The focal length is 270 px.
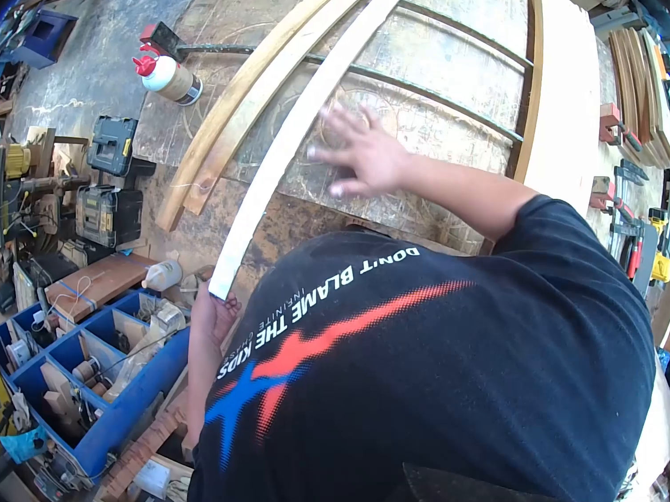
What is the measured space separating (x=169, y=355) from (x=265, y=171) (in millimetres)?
965

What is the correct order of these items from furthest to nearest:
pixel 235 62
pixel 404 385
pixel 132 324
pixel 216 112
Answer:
pixel 132 324, pixel 235 62, pixel 216 112, pixel 404 385

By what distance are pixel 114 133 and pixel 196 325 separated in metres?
1.361

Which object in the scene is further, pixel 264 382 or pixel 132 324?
pixel 132 324

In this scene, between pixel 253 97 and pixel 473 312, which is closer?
pixel 473 312

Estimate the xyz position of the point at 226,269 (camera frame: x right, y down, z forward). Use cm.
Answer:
(-20.4, 3.4, 48.4)

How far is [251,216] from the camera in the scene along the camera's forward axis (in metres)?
0.463

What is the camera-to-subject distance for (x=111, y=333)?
0.963 metres

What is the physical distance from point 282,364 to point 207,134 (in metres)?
0.411

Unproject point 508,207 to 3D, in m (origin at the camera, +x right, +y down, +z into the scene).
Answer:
(0.226, -0.060, 0.302)

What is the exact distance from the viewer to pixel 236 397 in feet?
0.677

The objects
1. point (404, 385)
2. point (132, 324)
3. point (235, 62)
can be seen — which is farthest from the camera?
point (132, 324)

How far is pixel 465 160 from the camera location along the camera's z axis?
504 millimetres

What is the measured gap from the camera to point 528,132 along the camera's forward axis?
1.392 feet

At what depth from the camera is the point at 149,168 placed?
1.330 meters

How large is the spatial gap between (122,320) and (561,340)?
142.8cm

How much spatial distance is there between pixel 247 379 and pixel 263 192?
1.059 feet

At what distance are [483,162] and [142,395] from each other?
4.137 feet

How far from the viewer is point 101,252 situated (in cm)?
125.0

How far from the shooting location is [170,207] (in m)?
0.451

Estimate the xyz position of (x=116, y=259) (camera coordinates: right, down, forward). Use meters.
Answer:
(-1.407, 0.040, 1.337)

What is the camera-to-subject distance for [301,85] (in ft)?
1.566
